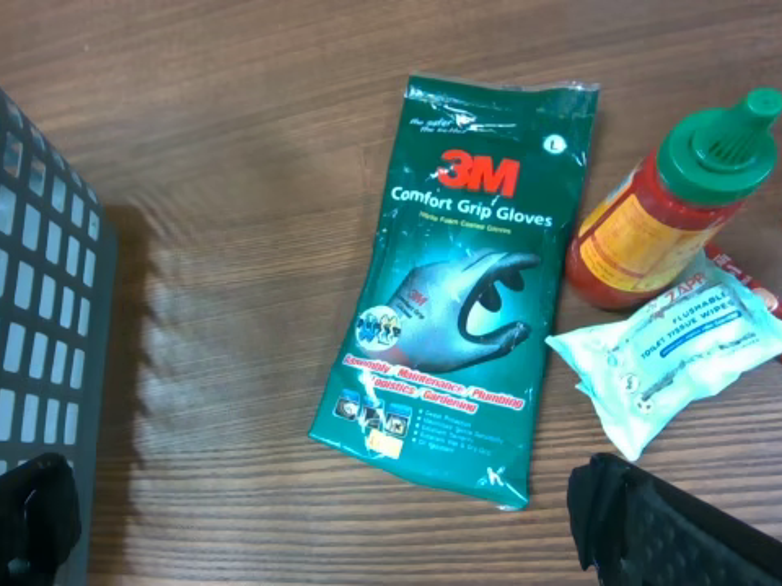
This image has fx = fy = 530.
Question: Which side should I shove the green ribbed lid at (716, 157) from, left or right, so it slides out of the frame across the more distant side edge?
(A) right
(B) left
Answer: A

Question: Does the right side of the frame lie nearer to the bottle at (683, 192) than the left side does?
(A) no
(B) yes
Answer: B

